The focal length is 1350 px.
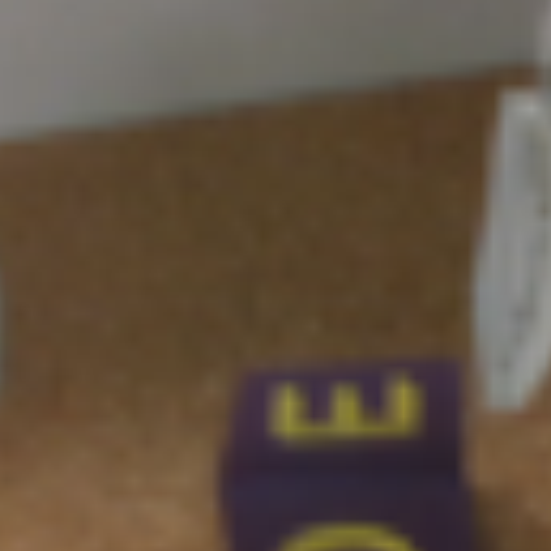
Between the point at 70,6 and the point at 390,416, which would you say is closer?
the point at 390,416

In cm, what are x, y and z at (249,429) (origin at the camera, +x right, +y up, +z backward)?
(-0.4, -2.2, -19.5)

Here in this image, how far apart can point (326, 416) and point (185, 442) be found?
0.070m

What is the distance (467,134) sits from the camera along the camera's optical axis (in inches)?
15.11

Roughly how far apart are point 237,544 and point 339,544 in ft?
0.048

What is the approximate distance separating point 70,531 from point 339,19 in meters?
0.218

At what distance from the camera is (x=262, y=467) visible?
18.8cm

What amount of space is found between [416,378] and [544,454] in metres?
0.052

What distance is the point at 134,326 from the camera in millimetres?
308

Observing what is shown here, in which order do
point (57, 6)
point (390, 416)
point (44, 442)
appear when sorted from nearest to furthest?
point (390, 416) < point (44, 442) < point (57, 6)

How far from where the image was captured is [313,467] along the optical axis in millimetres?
187

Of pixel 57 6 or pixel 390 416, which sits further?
pixel 57 6

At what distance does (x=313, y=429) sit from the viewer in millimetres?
194

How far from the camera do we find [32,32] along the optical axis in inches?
15.91

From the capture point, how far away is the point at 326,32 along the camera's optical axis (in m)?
0.410

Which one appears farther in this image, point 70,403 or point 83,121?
point 83,121

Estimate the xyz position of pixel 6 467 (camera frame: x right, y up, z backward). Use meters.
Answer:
(-0.052, -0.037, -0.259)

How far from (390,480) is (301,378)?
0.027m

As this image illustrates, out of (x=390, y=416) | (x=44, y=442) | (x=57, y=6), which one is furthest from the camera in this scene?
(x=57, y=6)

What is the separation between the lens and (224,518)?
189mm

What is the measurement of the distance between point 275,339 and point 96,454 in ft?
0.175

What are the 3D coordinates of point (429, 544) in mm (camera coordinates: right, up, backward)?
(22, -38, -188)

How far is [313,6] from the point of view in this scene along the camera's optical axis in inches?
16.00
